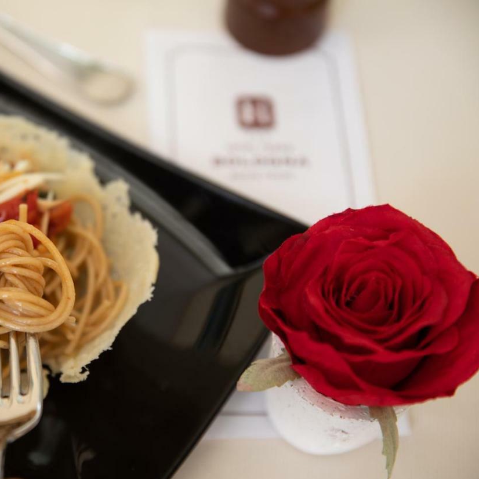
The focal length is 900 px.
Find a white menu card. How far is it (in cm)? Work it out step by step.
Pixel: (261, 140)
Edge pixels: (249, 51), (275, 434)
Span in the image = √((275 - 249)² + (434 - 51)²) = 384 px
Real span ≈ 18.0 cm
Distance from the camera = focal length × real span / span in the image = 900 × 18.0 / 384 = 42.2 cm
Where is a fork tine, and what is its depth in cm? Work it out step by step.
Pixel: (14, 365)
Edge pixels: (12, 331), (15, 396)
Span in the image = √((15 - 12)² + (396 - 331)²) = 65 px
Real span ≈ 2.2 cm
Distance from the camera = focal length × real span / span in the image = 900 × 2.2 / 65 = 30.5 cm
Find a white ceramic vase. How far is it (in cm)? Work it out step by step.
Pixel: (318, 417)
Edge pixels: (266, 391), (368, 442)
Span in the image = √((368 - 266)² + (442 - 391)²) = 114 px
Real span ≈ 4.0 cm
Distance from the camera = focal length × real span / span in the image = 900 × 4.0 / 114 = 31.6 cm
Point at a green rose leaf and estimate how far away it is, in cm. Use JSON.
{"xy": [387, 435], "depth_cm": 27.1}
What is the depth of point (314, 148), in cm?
41.7
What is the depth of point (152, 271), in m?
0.35
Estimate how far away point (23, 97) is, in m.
0.38
